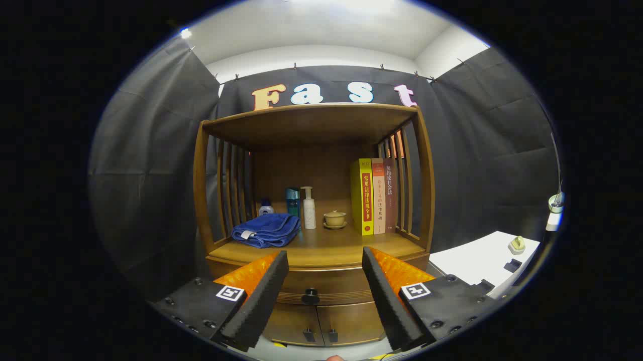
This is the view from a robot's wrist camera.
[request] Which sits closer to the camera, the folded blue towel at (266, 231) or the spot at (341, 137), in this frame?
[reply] The closer one is the folded blue towel at (266, 231).
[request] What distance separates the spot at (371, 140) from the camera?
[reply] It's about 26.1 inches away.
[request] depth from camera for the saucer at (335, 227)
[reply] 24.6 inches or so.
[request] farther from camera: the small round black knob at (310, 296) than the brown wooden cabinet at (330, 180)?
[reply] no
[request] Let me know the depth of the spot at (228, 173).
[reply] Roughly 21.1 inches.
